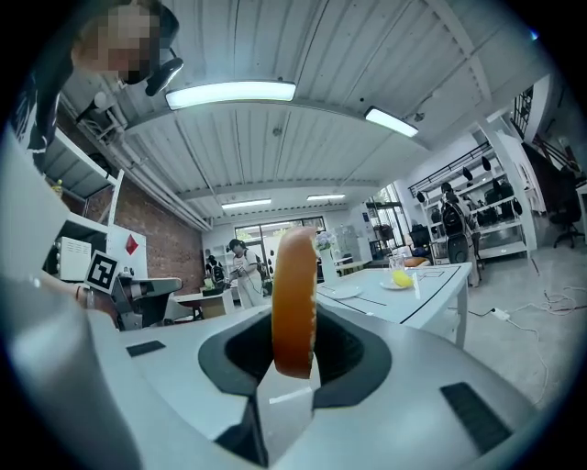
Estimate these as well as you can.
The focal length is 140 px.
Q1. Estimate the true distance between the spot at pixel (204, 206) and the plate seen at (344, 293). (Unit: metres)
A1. about 4.18 m

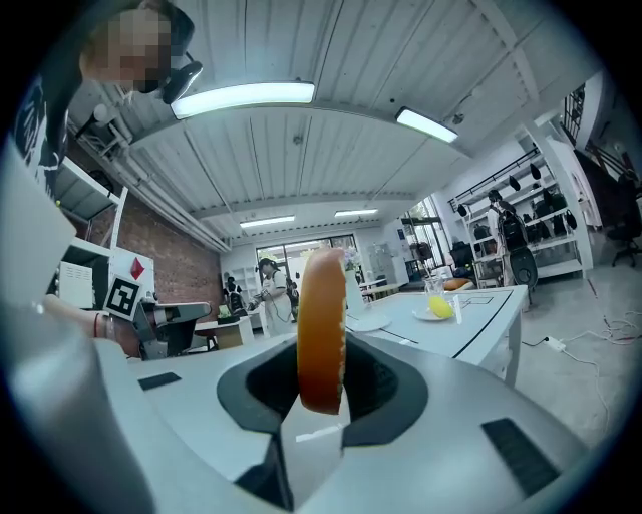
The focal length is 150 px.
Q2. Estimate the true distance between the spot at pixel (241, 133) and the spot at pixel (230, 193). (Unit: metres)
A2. about 1.31 m

